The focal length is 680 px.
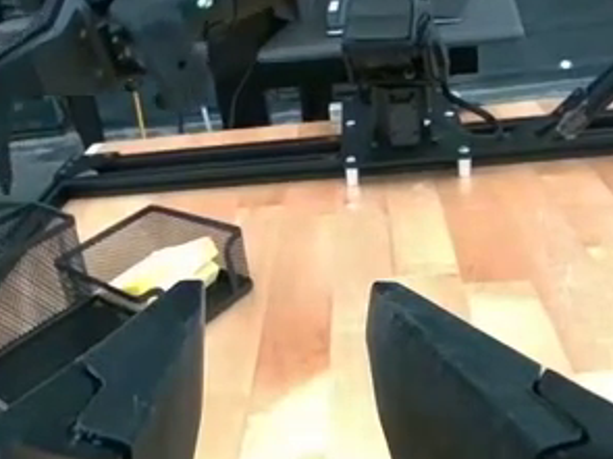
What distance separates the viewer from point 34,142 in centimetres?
336.0

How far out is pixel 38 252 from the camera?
0.436 metres

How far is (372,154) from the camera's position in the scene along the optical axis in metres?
0.675

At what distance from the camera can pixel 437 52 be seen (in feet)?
2.137

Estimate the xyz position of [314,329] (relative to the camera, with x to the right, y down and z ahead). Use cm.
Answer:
(0.4, 6.8, 47.0)

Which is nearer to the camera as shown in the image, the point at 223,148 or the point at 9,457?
the point at 9,457

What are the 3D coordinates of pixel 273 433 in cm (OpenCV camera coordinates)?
(-2.0, 11.4, 38.6)

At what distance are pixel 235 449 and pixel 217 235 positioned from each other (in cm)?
17.9

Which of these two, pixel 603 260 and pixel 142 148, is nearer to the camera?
pixel 603 260

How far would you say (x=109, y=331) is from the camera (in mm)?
443

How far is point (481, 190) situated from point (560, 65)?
3291 millimetres

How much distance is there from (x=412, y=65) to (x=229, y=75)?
41.1cm

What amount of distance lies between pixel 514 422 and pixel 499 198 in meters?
0.565

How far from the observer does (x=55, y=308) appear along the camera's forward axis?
0.459 metres

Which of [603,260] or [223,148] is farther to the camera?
[223,148]

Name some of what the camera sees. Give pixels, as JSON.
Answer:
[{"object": "pen", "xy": [1, 156]}]

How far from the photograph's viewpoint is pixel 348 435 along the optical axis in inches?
14.96

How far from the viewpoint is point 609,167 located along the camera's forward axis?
2.103 feet
